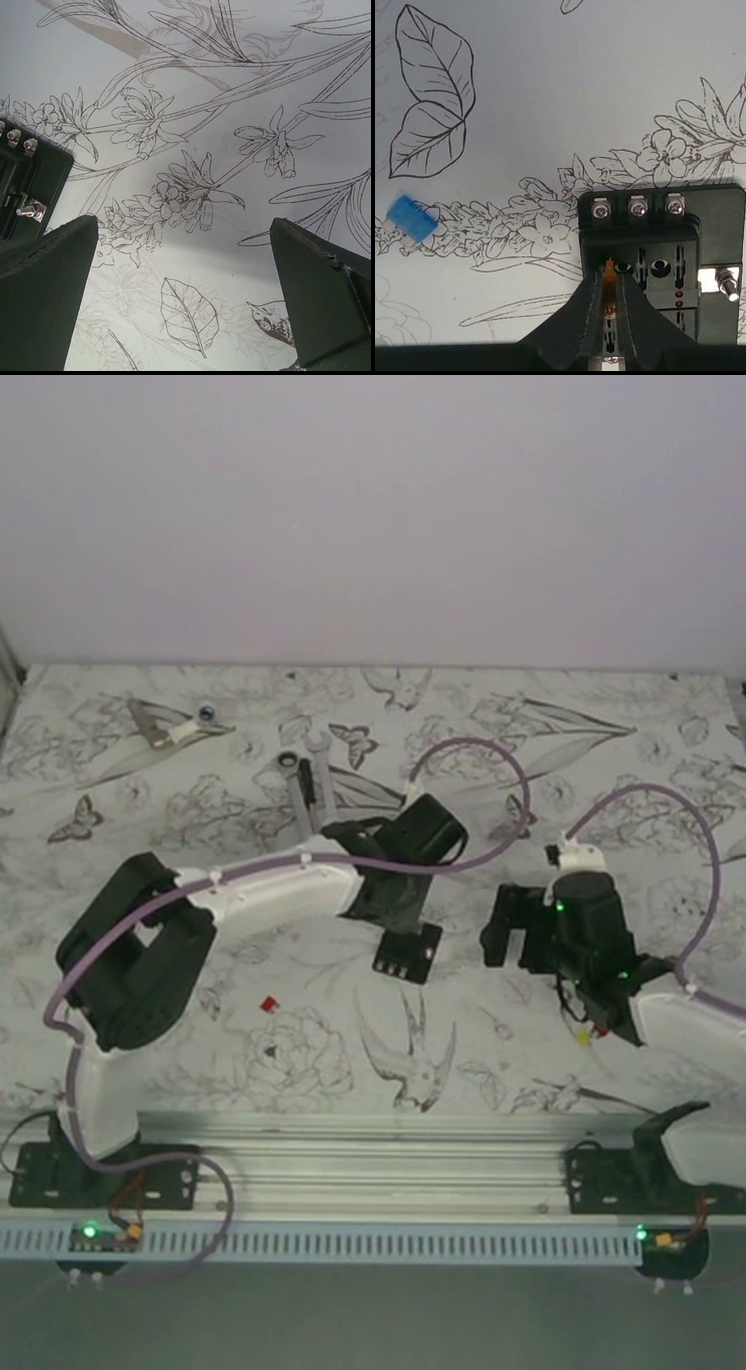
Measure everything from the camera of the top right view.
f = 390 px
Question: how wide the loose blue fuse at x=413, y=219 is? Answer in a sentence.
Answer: The breadth of the loose blue fuse at x=413, y=219 is about 2.0 cm.

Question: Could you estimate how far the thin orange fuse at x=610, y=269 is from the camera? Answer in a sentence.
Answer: The photo places the thin orange fuse at x=610, y=269 at a depth of 15.3 cm.

